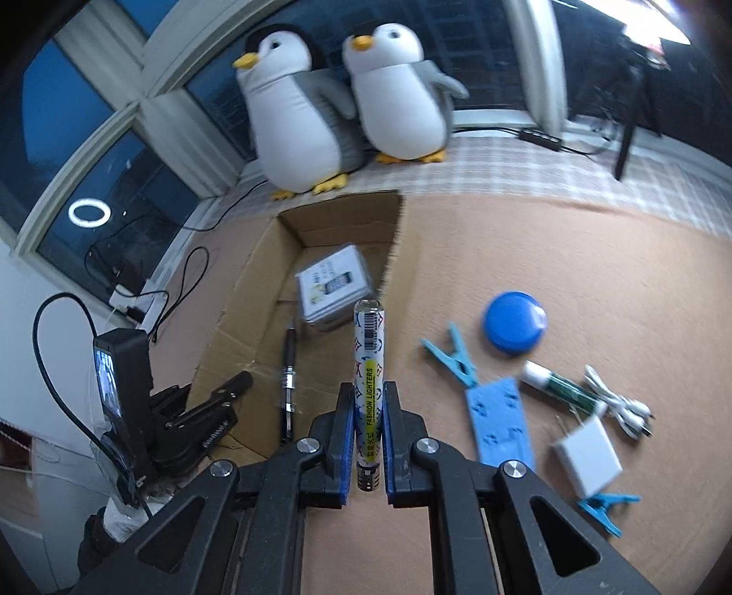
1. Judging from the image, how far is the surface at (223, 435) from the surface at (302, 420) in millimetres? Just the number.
72
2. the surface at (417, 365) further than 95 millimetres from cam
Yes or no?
yes
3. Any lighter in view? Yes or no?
yes
